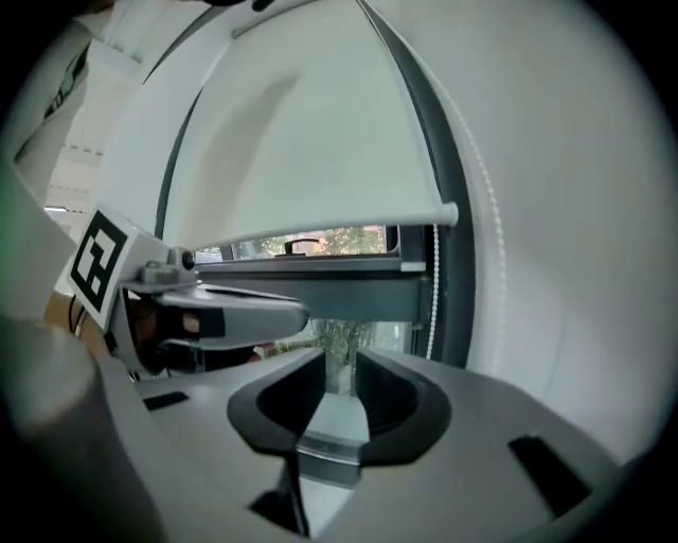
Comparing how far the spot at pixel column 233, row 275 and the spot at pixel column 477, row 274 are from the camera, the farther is the spot at pixel column 233, row 275.
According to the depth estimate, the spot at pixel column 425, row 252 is 19.8 centimetres from the camera.
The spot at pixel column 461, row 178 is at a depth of 14.1 centimetres.
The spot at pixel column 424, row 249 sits 19.8 centimetres from the camera.
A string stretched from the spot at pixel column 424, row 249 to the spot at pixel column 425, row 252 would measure 0.4 centimetres.
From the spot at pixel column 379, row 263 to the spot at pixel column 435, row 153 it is 15.7 centimetres.
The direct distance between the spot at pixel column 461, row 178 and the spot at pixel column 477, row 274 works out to 10.7 centimetres.
